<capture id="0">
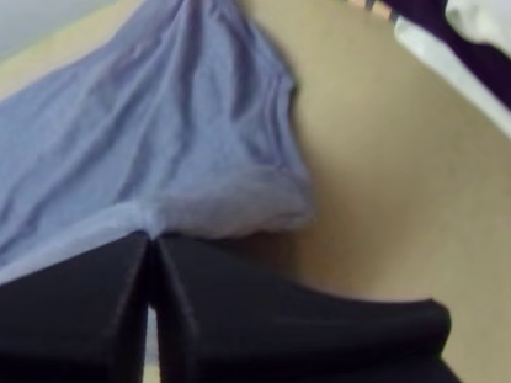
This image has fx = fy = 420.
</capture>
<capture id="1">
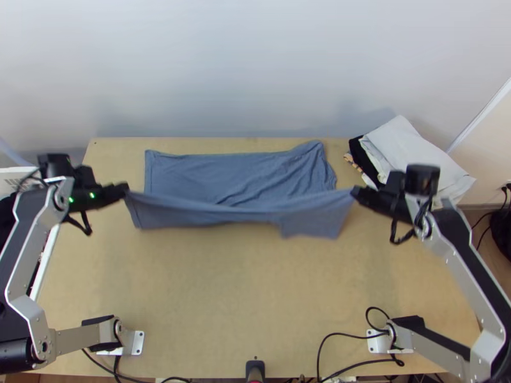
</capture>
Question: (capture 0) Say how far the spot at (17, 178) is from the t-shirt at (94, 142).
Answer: 0.112 metres

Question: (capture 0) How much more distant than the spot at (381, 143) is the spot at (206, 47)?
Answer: 0.059 metres

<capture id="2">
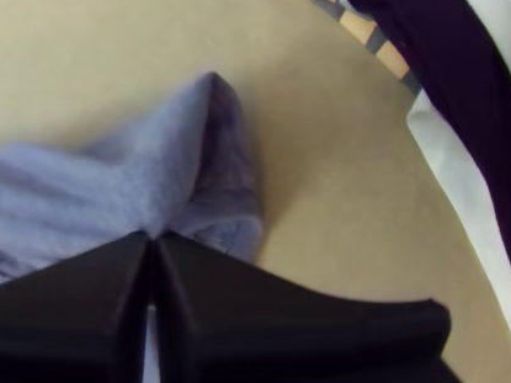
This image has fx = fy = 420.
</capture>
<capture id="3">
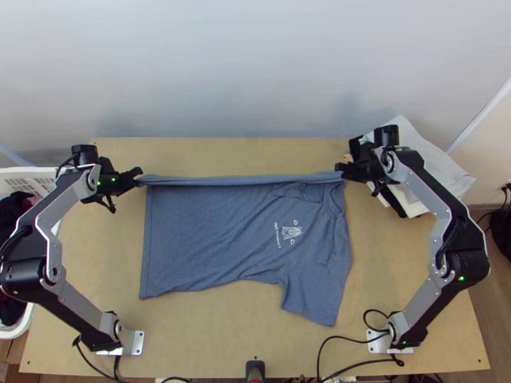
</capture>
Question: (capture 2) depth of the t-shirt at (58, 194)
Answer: 0.189 metres

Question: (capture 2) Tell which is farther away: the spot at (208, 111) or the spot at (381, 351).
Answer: the spot at (208, 111)

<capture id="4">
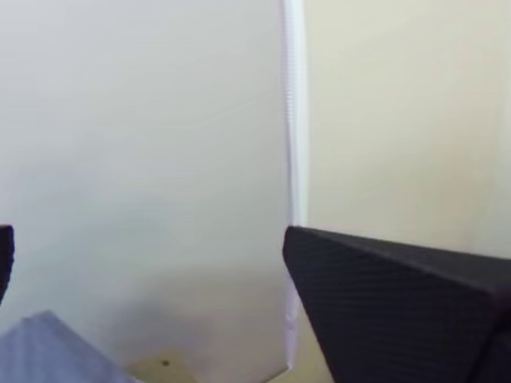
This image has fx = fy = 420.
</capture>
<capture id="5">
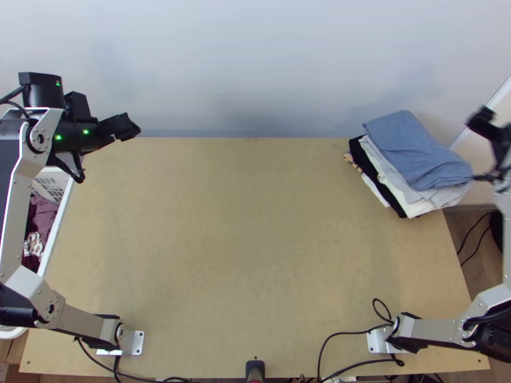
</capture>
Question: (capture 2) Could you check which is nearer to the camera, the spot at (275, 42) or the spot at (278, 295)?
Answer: the spot at (278, 295)

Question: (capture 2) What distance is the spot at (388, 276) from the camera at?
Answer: 0.179 metres

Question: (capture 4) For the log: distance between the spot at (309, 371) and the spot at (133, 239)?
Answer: 0.700 metres

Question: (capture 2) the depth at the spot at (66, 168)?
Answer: 0.187 metres

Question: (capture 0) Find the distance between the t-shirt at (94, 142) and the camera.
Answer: 0.358 metres

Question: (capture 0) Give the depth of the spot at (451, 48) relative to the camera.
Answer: 0.253 metres

